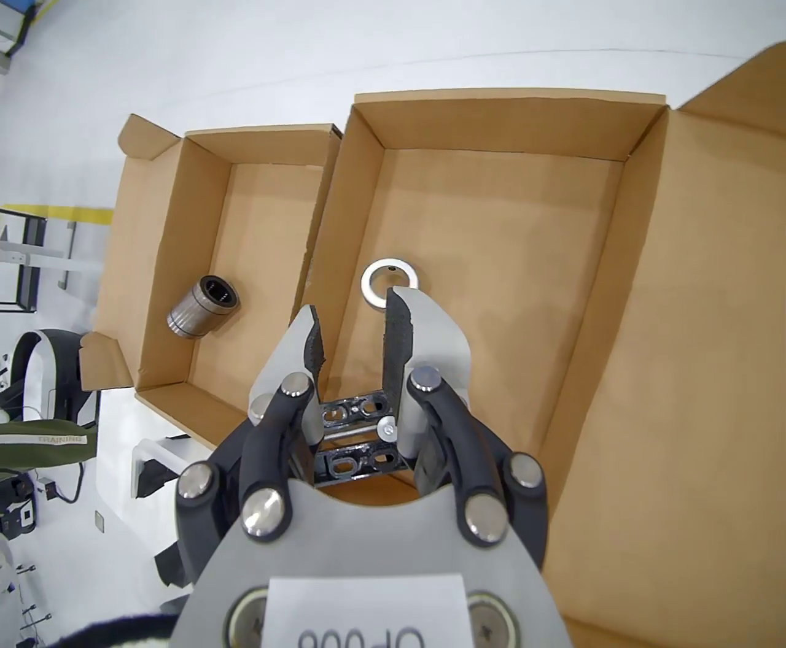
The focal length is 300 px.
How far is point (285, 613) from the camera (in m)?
0.043
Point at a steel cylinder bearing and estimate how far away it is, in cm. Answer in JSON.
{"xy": [203, 305], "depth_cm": 32.2}
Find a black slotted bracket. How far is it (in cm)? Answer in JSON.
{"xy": [361, 464], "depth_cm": 21.7}
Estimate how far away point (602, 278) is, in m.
0.197
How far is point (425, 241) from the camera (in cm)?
26.4
